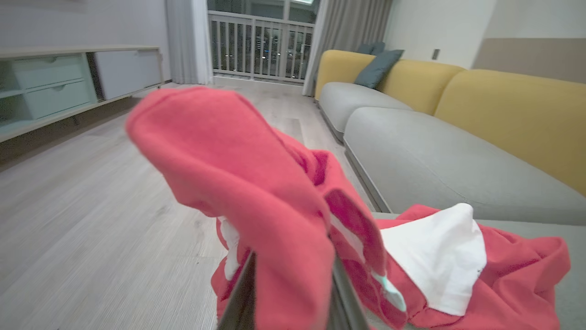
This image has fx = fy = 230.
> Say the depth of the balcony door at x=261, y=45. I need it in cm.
393.2 centimeters
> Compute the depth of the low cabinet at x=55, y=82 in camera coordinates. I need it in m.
1.256 meters
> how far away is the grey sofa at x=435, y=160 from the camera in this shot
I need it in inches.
31.1 inches
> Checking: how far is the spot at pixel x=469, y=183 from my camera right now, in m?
0.662 meters
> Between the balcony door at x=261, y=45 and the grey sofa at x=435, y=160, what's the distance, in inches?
153.1 inches
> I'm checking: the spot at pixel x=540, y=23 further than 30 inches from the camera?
yes
